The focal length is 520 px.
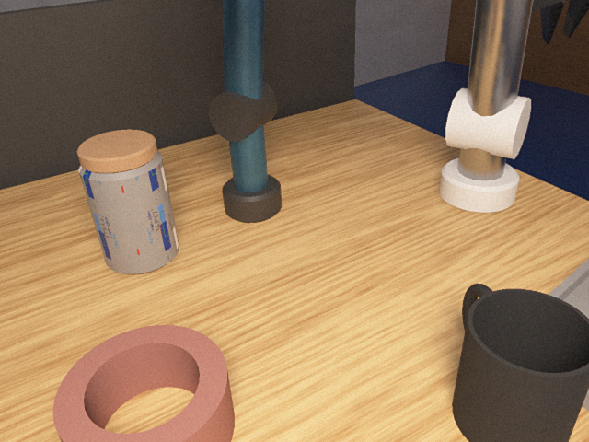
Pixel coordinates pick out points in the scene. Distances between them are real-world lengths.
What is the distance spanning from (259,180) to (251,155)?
0.109 ft

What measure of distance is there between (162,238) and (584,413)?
39.0cm

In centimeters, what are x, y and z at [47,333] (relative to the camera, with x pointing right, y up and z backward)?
(-22.1, -10.1, -46.3)

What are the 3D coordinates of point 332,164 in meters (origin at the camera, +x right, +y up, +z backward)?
(0.054, 0.080, -0.730)

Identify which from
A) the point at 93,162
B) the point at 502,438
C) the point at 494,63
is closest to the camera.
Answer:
the point at 502,438

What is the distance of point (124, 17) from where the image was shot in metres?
0.71

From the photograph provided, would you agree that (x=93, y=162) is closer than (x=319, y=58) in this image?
Yes

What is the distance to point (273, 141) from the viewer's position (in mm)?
808

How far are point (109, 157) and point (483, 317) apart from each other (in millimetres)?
338

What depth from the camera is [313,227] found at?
59.3cm

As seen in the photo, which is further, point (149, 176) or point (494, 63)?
point (494, 63)

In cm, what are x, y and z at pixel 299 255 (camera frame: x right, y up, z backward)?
(0.5, -3.7, -54.8)

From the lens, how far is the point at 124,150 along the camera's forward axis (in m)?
0.47

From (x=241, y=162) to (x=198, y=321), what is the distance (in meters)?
0.19

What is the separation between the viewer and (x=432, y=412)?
377 millimetres

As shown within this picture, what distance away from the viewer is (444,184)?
620 mm

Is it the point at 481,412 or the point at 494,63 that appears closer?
the point at 481,412

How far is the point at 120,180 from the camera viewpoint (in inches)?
18.44

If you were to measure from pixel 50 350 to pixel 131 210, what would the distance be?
14.0cm

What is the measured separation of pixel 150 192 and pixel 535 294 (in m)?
0.34

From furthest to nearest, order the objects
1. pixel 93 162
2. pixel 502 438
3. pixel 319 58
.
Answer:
pixel 319 58 → pixel 93 162 → pixel 502 438

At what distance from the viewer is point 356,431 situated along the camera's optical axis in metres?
0.37

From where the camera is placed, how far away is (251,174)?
1.921 feet
